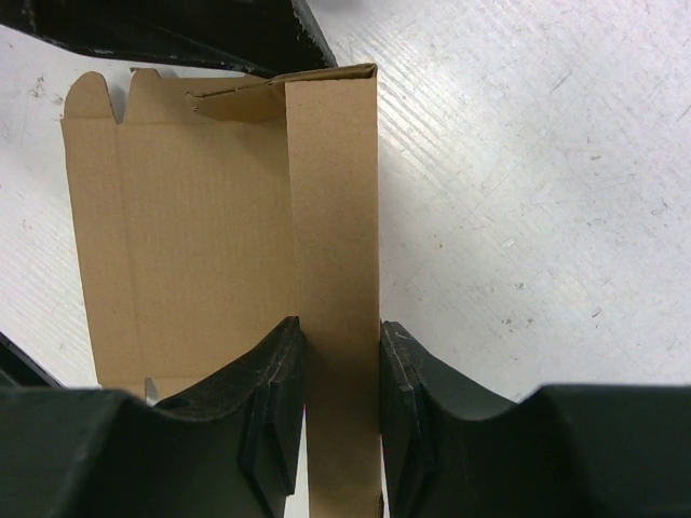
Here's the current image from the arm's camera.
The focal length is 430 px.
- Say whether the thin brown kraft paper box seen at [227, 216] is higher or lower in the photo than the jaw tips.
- higher
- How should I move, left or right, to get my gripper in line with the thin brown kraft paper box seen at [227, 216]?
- left
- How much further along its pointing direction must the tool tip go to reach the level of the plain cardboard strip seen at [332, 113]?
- 18 millimetres
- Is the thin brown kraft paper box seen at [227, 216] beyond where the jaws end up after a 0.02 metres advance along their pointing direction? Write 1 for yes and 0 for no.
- 1
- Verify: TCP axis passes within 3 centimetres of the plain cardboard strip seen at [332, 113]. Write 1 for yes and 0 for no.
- 0
